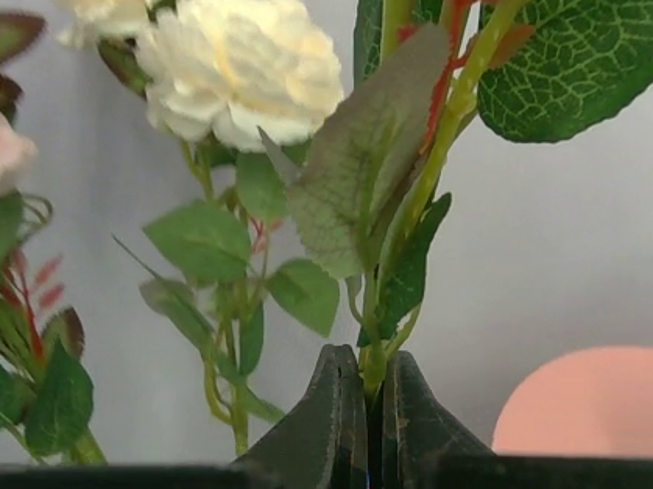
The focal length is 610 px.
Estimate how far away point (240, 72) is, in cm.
20.9
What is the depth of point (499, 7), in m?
0.089
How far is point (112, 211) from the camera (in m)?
0.347
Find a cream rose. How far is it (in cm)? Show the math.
Location: (237, 63)
Edge pixels: (149, 87), (332, 48)
Size in the image = sqrt((332 - 149)^2 + (87 - 48)^2) = 187 px
True size: about 6.9 cm
Distance from the camera = focal length * true size / size in the image = 610 * 6.9 / 187 = 22.5 cm
